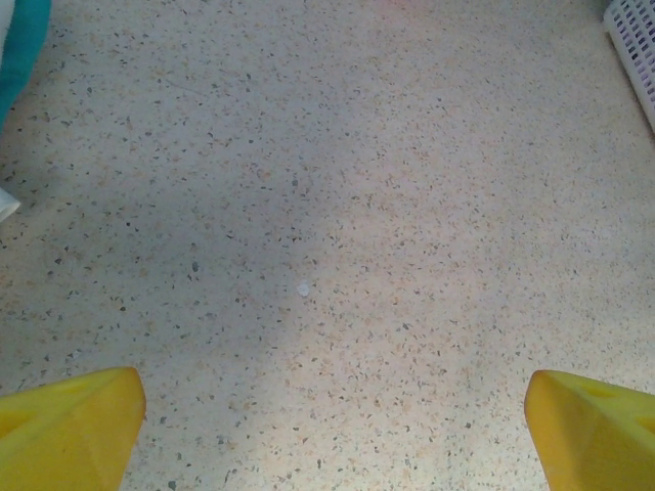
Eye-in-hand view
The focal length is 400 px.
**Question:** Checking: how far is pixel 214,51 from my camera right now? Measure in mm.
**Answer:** 269 millimetres.

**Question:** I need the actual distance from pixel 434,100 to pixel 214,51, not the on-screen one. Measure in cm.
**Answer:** 18.6 centimetres.

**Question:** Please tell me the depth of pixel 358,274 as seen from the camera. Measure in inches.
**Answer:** 10.1 inches.

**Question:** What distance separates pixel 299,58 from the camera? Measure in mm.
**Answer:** 298 millimetres.

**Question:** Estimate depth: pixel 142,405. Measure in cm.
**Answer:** 9.6 centimetres.

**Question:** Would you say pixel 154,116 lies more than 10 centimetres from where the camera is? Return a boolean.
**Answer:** True

